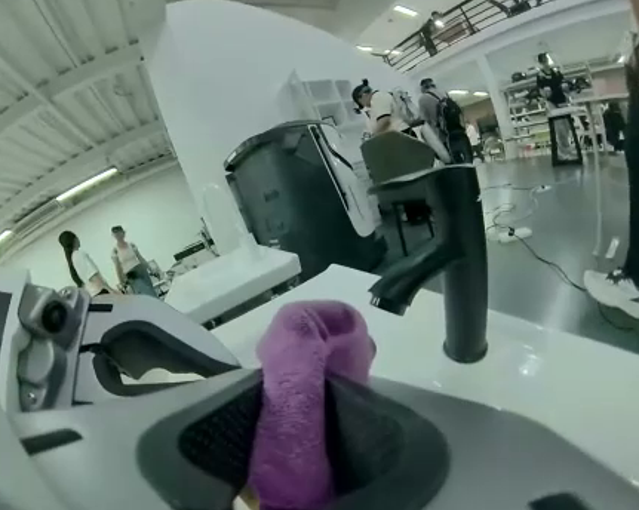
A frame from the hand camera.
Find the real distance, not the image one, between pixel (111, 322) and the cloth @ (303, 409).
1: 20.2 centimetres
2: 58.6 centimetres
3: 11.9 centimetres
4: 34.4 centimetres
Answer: 3
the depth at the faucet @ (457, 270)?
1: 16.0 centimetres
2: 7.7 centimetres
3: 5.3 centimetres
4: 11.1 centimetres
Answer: 1
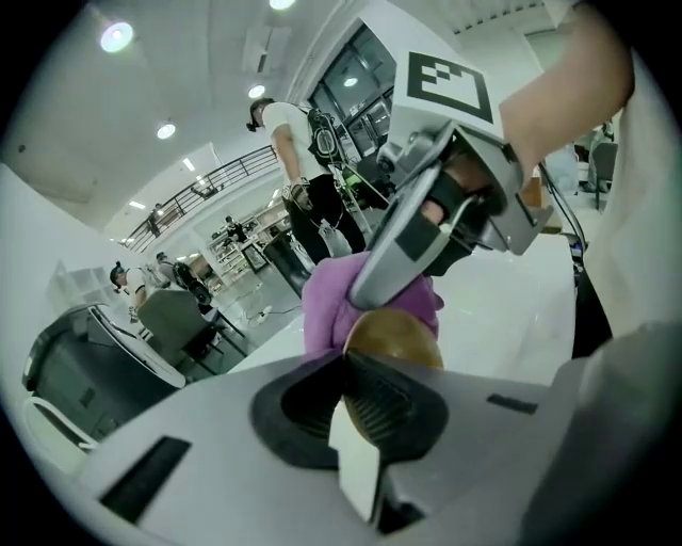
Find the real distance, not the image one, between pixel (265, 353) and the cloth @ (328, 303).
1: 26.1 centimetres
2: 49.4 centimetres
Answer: 1
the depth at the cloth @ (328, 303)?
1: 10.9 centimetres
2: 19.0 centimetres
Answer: 1
